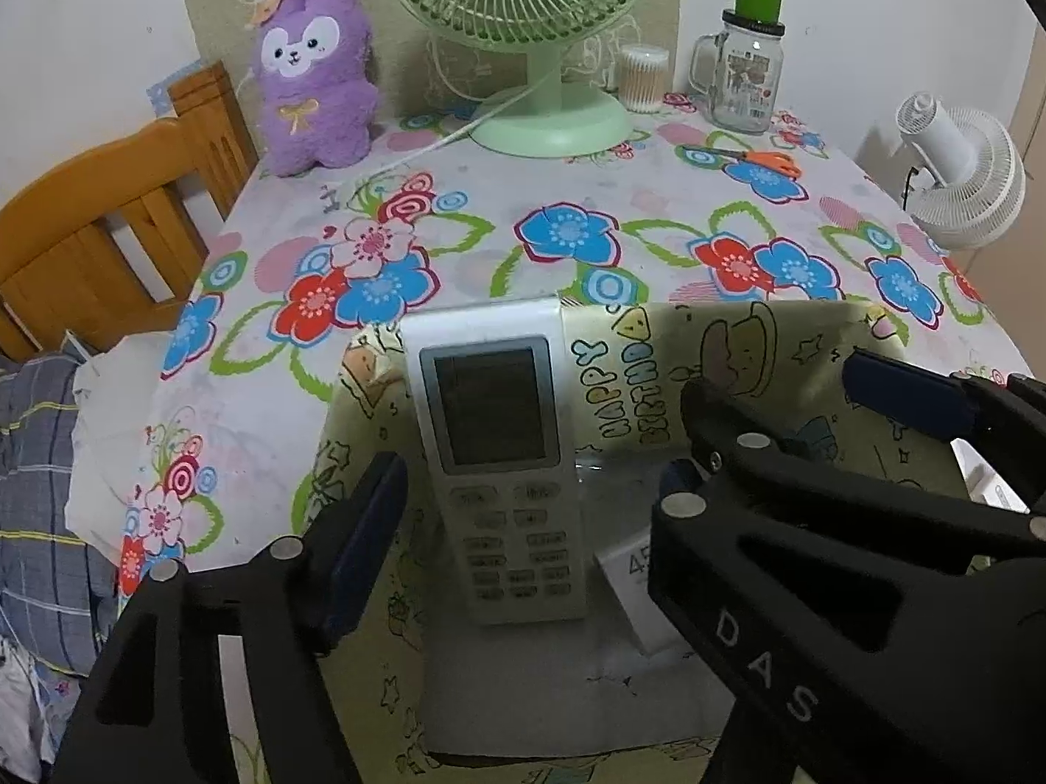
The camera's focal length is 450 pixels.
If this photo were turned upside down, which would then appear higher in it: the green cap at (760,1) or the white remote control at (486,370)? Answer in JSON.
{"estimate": "the white remote control"}
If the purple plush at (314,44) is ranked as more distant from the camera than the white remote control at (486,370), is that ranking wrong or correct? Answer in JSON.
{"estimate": "correct"}
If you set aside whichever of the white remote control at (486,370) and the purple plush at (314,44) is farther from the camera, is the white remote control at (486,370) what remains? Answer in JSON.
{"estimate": "yes"}
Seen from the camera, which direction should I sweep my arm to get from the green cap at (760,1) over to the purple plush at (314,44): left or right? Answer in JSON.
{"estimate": "left"}
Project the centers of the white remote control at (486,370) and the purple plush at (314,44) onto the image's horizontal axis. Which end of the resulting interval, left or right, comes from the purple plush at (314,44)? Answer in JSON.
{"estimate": "left"}
